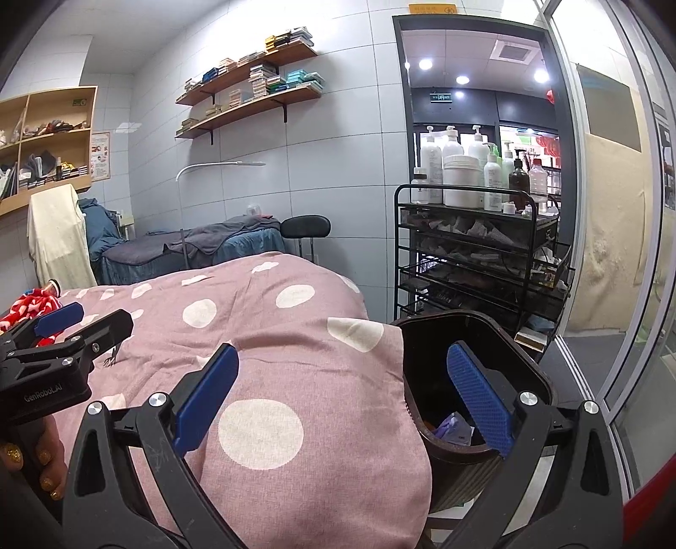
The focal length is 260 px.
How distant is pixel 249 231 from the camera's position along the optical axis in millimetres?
1265

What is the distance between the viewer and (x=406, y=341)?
0.465m

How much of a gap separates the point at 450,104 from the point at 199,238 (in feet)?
14.112

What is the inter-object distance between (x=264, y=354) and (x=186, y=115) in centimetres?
238.2

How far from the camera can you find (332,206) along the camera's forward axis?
1.496 m

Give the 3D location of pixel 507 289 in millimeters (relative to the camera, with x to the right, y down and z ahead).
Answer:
(451, 45, 612)

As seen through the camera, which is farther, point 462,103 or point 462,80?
point 462,103

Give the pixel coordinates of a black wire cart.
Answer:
[478,262]

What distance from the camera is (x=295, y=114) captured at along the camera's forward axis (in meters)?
1.372

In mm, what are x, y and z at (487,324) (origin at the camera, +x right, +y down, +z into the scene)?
(265, 94, 418)

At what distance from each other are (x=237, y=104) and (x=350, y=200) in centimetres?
98.7

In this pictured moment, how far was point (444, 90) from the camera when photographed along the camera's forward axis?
332.8 cm

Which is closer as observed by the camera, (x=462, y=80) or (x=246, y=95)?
(x=246, y=95)

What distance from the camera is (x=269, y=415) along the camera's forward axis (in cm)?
18.4

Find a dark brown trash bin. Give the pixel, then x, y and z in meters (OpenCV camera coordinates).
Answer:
(524, 372), at (0.273, 0.150, 0.300)

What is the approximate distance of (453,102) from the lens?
3.361m

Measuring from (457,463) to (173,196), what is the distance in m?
2.626

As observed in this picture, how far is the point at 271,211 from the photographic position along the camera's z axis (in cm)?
165.1

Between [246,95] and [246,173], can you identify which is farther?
[246,173]
